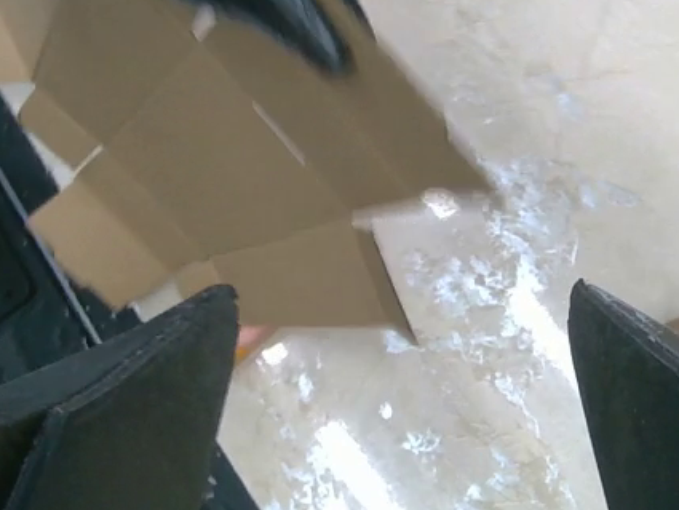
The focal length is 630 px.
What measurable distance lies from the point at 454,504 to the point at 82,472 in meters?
0.372

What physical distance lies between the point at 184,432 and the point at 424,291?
0.335 m

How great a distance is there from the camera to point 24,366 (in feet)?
1.600

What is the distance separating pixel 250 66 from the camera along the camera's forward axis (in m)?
0.223

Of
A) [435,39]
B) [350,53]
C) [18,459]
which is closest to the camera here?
[18,459]

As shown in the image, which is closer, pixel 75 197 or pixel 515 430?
pixel 75 197

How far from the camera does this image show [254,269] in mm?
311

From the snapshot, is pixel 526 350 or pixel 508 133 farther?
pixel 508 133

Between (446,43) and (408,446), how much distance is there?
11.69 inches

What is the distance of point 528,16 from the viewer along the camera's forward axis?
0.462 metres

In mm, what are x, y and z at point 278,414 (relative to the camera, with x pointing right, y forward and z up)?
(-41, 448, -110)

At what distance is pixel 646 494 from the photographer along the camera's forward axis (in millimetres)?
98

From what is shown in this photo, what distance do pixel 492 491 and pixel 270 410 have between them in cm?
15.9

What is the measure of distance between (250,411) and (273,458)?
1.40 inches

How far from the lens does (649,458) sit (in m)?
0.097

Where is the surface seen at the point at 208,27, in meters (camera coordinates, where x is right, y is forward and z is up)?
(-0.047, 0.228, 0.082)

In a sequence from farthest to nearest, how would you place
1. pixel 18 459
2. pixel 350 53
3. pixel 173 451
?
pixel 350 53 → pixel 173 451 → pixel 18 459

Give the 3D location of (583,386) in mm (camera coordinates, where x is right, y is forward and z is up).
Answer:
(53, 132, -28)

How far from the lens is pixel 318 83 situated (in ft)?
0.644

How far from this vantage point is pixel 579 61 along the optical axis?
0.447 m

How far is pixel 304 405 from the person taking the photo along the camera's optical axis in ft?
1.461

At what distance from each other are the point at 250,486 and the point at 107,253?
18.4cm
